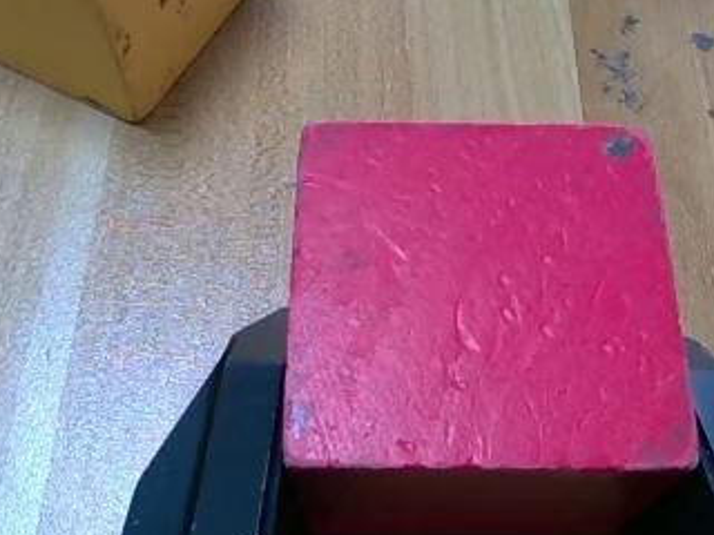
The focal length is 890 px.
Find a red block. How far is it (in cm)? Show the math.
Position in the image: (489, 386)
Edge pixels: (292, 329), (680, 333)
Apparent size = sqrt((680 - 292)^2 + (333 - 329)^2) = 388 px
Physical size ≈ 3.9 cm
Distance from the camera = focal length * physical size / apparent size = 890 * 3.9 / 388 = 8.9 cm
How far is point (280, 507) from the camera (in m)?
0.09
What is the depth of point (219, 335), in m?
0.13
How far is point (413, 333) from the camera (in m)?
0.09
